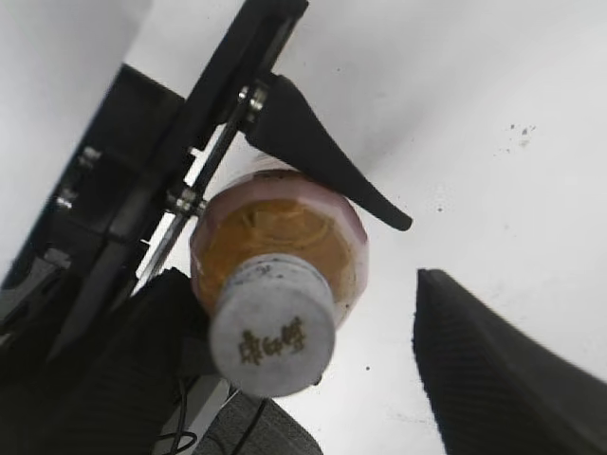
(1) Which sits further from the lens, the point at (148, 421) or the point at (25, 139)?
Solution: The point at (148, 421)
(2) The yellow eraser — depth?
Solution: No yellow eraser in this image
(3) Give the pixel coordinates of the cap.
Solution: (273, 326)
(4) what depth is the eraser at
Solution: Not in frame
